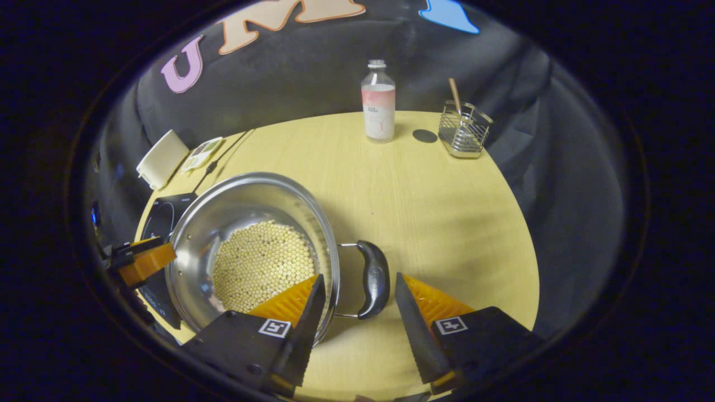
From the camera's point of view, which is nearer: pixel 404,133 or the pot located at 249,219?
pot located at 249,219
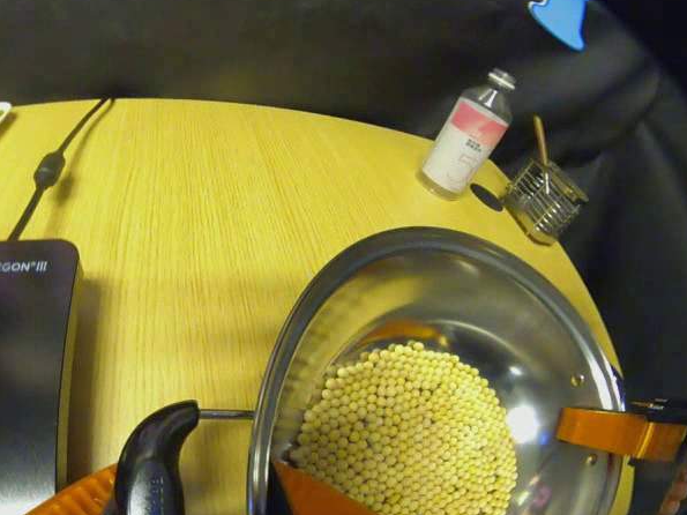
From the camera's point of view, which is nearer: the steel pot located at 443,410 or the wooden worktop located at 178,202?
steel pot
